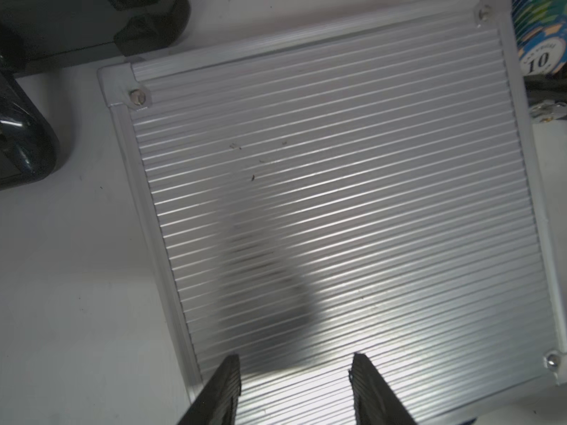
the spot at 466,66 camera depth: 0.133 metres
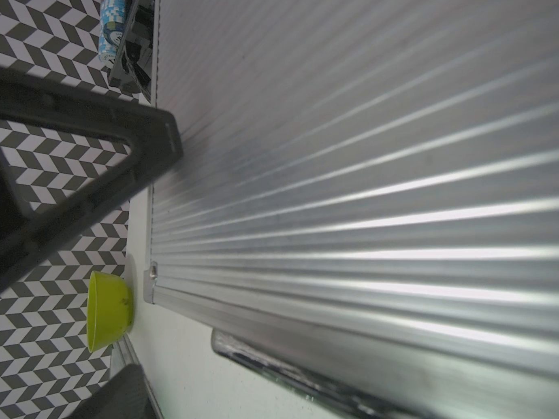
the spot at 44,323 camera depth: 0.438 metres
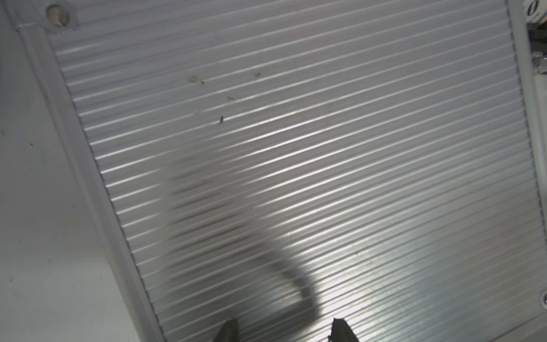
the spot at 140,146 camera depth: 0.088 metres
